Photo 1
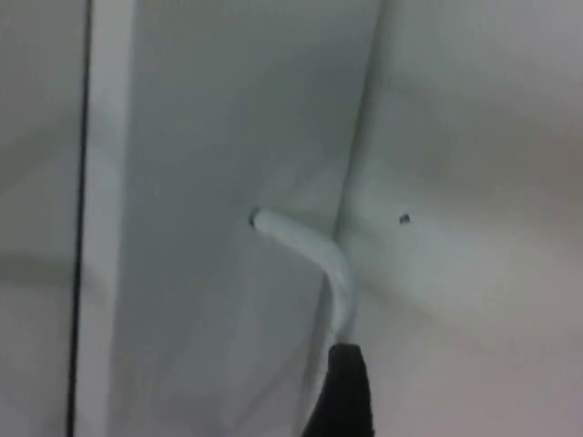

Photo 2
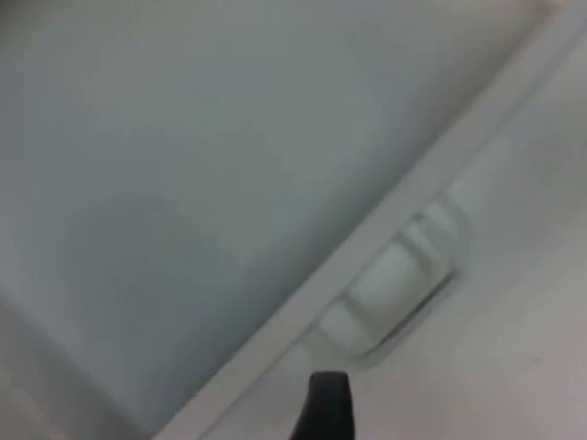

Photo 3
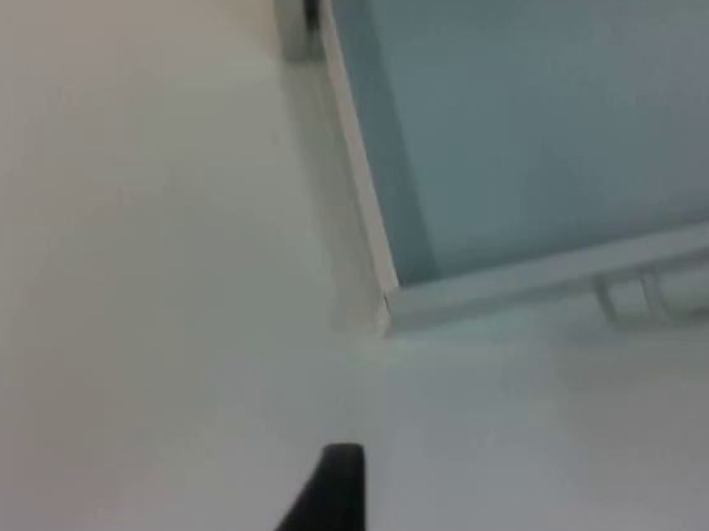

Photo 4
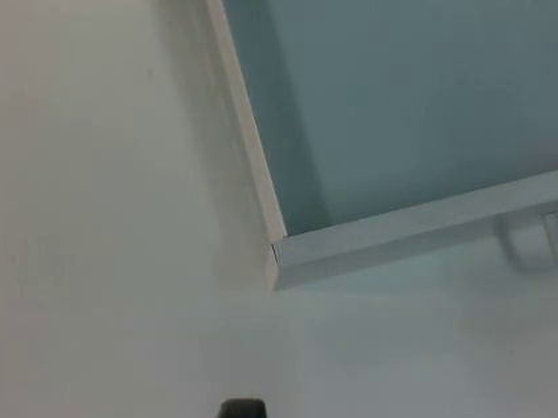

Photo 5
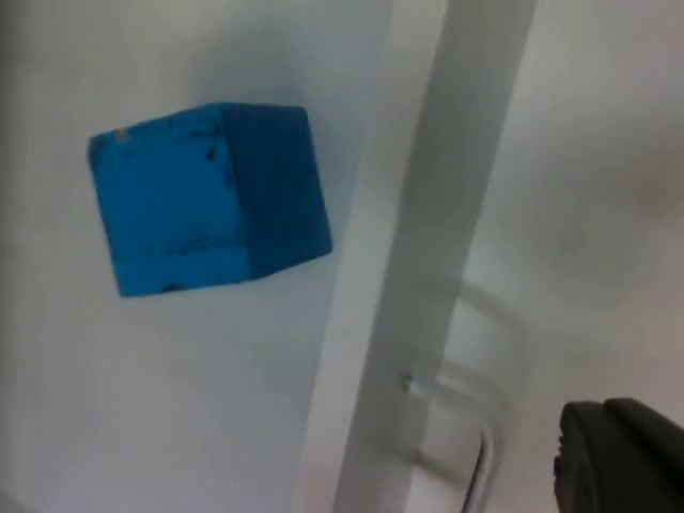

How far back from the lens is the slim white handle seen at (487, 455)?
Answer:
8.3 inches
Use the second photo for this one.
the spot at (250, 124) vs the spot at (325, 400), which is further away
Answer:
The spot at (250, 124)
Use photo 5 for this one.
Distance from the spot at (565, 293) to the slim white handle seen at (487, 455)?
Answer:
2.3 inches
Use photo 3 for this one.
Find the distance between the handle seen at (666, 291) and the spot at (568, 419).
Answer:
3.4 inches
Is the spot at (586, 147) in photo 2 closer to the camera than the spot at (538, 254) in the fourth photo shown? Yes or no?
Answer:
Yes
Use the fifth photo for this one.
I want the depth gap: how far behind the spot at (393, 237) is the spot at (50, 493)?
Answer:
6.9 inches
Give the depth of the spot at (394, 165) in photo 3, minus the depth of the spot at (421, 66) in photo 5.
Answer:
10.4 inches
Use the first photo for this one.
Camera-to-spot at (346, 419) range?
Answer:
3.4 inches
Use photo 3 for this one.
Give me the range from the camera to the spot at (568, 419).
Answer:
14.4 inches
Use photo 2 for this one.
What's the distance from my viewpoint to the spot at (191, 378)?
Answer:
12.5 inches
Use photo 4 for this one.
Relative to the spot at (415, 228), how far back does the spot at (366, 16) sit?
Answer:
4.1 inches
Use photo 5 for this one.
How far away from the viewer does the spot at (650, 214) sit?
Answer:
7.0 inches
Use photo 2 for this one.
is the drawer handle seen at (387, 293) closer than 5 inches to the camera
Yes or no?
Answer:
No
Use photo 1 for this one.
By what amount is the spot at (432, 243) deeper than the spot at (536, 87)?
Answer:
0.9 inches
